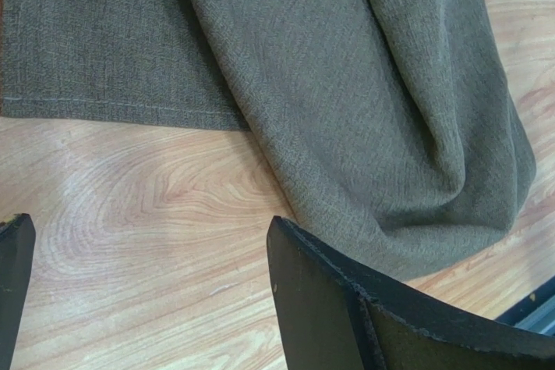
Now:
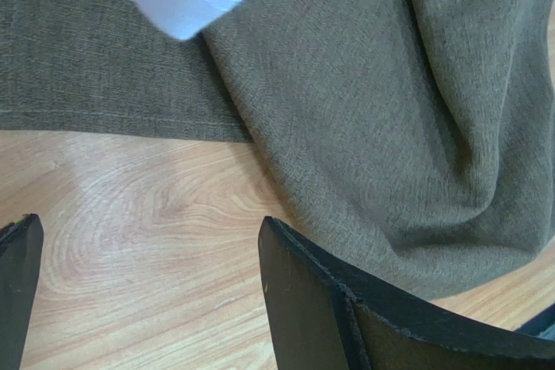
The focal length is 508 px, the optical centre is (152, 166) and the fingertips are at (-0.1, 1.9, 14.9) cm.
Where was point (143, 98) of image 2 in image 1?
[145, 88]
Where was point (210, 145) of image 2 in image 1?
[209, 134]
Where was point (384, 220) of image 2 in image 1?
[369, 204]
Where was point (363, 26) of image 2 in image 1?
[343, 19]
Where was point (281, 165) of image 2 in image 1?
[277, 149]
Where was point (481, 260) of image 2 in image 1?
[459, 238]
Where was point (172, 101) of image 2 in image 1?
[172, 91]
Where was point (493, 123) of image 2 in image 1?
[449, 111]
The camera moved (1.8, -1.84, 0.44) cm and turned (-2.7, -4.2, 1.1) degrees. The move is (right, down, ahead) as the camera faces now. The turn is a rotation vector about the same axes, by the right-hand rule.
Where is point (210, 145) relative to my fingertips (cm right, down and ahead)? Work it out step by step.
In image 1: (209, 134)
Lens distortion: small
With the camera's turn undone = (209, 134) rotated by (2.7, 4.2, -1.1) degrees = (247, 108)
Parallax in x = 247 - 210 = 37 px
Pixels from centre = 247 - 152 = 95 px
Depth = (focal length × move right - pixels from centre × move ahead) / parallax = (508 × 1.8 - 95 × 0.44) / 37 = (914.4 - 41.8) / 37 = 872.6 / 37 = 23.6 cm
Right of the camera = (x - centre x) × depth / focal length = (210 - 152) × 23.6 / 508 = 2.7 cm
Down from the camera = (y - centre y) × depth / focal length = (145 - 166) × 23.6 / 508 = -1.0 cm
Offset = (right, down, depth) - fingertips = (2.7, -1.0, 23.6) - (-0.1, 1.9, 14.9) = (2.8, -2.9, 8.7) cm
Between the fingers? no
